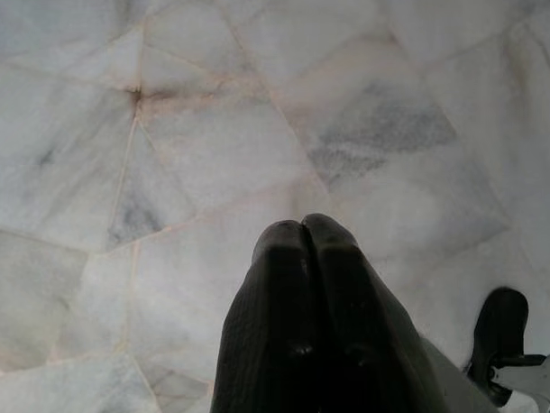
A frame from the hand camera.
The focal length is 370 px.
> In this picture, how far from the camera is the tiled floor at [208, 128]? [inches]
Somewhere near 27.2 inches.
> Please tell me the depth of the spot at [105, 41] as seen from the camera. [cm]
71.5 centimetres or so.
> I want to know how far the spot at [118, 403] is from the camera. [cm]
67.0 centimetres or so.
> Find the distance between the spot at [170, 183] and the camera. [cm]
The spot at [170, 183] sits about 68.9 centimetres away.
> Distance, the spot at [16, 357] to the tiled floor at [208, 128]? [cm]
Estimated: 56.9 centimetres.
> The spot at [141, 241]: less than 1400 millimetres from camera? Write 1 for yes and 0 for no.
1
